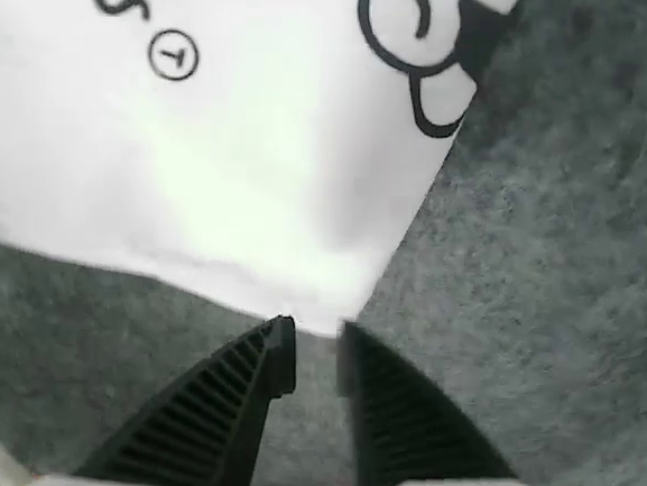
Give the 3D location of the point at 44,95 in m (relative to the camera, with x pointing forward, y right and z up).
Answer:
(0.152, -0.083, 0.044)

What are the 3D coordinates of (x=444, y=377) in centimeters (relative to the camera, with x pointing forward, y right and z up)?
(21.6, 5.2, -5.8)

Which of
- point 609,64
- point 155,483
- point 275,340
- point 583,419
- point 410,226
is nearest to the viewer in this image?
point 155,483

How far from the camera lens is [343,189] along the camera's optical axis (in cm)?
16.3

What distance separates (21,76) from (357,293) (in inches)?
4.98

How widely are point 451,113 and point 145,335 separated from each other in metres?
0.14

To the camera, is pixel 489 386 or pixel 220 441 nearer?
pixel 220 441

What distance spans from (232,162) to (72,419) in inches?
5.98

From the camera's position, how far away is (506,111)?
0.16m

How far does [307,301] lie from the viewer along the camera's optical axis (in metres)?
0.19

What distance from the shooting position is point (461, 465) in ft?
0.27

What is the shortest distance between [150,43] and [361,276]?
0.328 feet

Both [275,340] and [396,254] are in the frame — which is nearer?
[275,340]

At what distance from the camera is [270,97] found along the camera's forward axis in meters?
0.15

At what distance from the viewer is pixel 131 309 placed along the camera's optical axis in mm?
198

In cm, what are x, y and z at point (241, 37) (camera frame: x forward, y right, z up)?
(14.1, -2.2, 5.6)

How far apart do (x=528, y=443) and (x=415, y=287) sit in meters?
0.11

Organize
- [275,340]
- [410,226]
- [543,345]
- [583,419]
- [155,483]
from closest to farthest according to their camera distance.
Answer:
[155,483], [275,340], [410,226], [543,345], [583,419]

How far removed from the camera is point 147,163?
16.2 cm

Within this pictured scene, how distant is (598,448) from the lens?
0.24 metres

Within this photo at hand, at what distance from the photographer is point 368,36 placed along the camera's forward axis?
0.14 m

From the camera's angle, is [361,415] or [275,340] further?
[275,340]
